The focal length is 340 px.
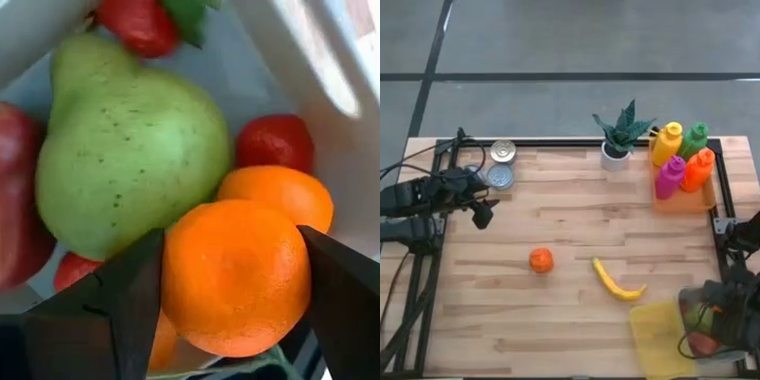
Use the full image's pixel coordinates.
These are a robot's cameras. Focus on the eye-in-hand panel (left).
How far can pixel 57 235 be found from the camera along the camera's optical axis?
11.7 cm

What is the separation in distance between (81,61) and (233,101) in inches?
2.93

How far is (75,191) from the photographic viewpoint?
107 mm

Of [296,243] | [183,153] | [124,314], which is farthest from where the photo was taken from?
[183,153]

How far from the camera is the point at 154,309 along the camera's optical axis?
0.288 feet

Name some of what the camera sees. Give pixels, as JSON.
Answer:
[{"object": "clear tub", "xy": [364, 158]}]

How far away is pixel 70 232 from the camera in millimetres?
112

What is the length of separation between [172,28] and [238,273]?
0.355 feet

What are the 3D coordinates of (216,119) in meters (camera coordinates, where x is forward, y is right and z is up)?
(0.120, 0.009, 0.024)

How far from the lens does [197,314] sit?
0.084m

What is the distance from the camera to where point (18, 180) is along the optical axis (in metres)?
0.125

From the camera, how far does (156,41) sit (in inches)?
5.52

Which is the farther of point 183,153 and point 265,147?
point 265,147

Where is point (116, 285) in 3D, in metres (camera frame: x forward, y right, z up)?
(0.069, -0.014, -0.019)

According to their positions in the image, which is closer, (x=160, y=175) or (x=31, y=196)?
(x=160, y=175)

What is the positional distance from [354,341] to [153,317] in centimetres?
4.7

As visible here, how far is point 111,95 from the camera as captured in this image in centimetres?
11.2

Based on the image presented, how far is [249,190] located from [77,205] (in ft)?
0.175
